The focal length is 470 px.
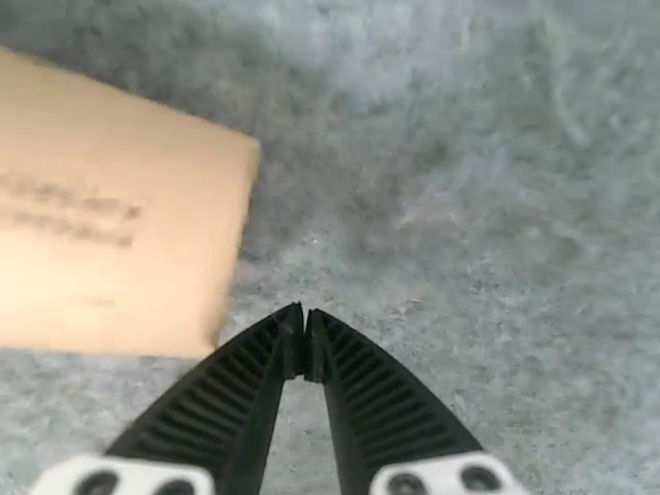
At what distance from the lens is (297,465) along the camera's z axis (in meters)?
0.17

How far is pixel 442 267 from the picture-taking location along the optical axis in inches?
5.78

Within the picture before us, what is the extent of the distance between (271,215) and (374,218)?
0.03 metres

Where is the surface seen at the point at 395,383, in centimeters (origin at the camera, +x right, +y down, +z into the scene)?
(1.5, 3.0, 10.0)

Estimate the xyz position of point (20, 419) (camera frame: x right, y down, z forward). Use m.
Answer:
(-0.109, 0.063, 0.166)

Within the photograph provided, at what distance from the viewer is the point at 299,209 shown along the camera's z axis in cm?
14.1

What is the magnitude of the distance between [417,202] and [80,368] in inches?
4.90

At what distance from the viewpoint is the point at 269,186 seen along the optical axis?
0.455ft

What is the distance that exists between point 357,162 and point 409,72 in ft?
0.09

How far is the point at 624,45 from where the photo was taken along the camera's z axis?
0.410 ft

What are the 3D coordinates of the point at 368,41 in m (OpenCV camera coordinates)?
(0.011, -0.054, 0.125)

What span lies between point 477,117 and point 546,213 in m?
0.04

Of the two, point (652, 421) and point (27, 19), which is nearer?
point (27, 19)

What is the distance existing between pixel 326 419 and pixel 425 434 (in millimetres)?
86

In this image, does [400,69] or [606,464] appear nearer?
[400,69]

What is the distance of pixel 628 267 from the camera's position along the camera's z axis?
14.7 cm

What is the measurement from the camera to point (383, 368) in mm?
105

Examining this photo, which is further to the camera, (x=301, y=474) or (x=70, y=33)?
(x=301, y=474)

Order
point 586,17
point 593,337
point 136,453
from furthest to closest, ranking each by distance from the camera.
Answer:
point 593,337
point 586,17
point 136,453

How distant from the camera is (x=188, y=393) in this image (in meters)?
0.10

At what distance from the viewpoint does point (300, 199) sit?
0.459ft

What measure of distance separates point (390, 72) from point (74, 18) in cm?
8.5

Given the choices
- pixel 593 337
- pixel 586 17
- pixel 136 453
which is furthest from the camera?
pixel 593 337
